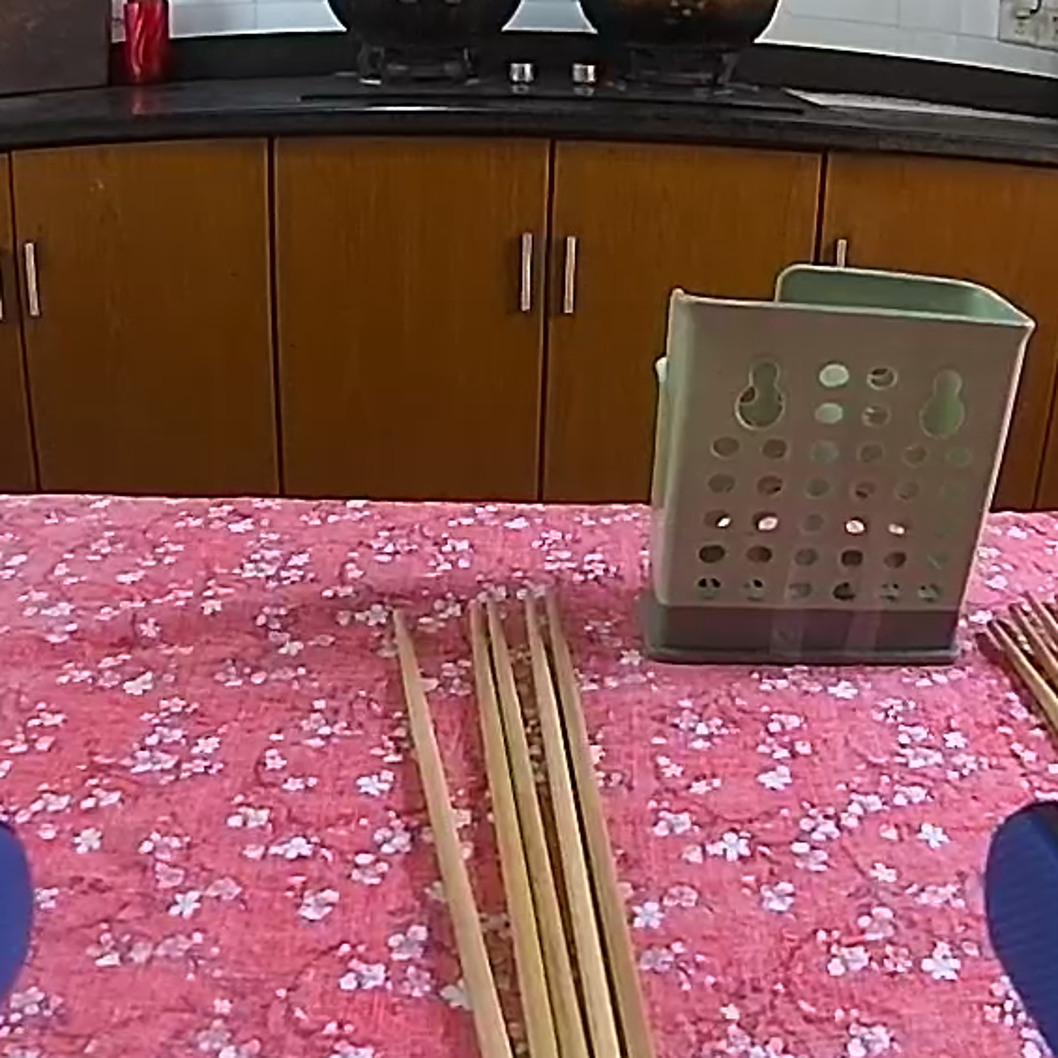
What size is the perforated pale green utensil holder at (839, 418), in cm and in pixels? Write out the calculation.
Actual size ≈ 15.1 cm
Edges: (824, 657), (850, 270)
Size in pixels = √((850 - 824)² + (657 - 270)²) = 388 px
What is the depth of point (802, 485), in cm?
40.8
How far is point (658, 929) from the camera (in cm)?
29.9
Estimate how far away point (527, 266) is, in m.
1.539
